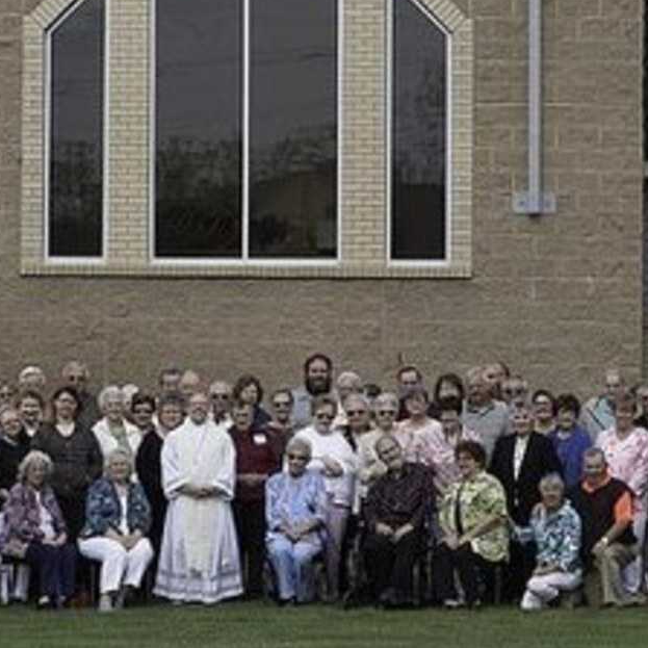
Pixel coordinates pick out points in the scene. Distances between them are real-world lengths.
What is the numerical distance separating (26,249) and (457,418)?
582 centimetres

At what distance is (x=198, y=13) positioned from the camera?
24.4 m

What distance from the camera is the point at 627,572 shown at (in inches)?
773

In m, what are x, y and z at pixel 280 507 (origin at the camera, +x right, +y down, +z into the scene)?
(-0.34, 1.43, 19.78)

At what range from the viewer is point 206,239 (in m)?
24.4

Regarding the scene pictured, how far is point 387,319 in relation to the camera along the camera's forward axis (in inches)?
950

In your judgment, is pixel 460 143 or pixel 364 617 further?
pixel 460 143

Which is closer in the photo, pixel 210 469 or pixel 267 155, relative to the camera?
pixel 210 469

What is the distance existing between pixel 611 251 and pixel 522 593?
17.3 ft

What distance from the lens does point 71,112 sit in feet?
80.1

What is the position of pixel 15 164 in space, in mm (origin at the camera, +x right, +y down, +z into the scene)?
(-2973, -1532, 24322)

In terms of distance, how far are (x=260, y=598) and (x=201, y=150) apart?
5727 millimetres

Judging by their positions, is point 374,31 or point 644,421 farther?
point 374,31

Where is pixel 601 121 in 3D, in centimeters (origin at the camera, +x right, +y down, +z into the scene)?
(266, -194, 2412)

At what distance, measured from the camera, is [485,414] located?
2050 centimetres

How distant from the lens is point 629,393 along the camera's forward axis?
20.1 m

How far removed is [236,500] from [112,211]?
498 cm

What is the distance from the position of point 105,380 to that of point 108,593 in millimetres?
4999

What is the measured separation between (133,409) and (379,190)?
191 inches

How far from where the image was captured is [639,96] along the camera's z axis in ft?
79.0

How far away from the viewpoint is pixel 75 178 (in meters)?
24.5
